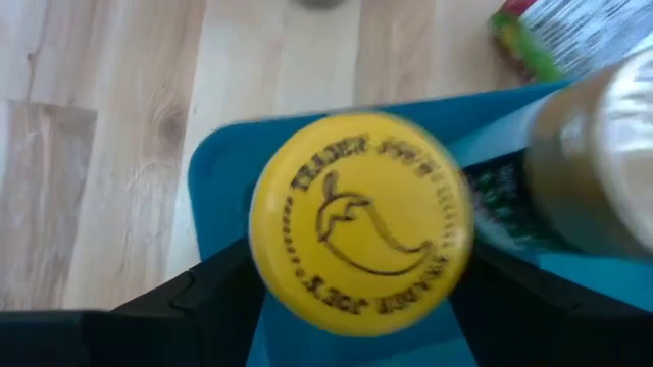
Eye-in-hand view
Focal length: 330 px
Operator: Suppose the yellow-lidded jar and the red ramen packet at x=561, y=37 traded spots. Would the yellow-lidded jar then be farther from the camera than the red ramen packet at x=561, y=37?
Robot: Yes
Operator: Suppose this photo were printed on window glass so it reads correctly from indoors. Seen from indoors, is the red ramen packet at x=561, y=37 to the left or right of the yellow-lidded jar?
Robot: Right
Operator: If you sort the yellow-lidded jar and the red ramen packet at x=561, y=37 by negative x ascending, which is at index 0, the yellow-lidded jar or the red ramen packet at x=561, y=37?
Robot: The red ramen packet
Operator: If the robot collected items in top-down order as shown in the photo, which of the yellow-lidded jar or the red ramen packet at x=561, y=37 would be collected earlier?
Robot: The red ramen packet
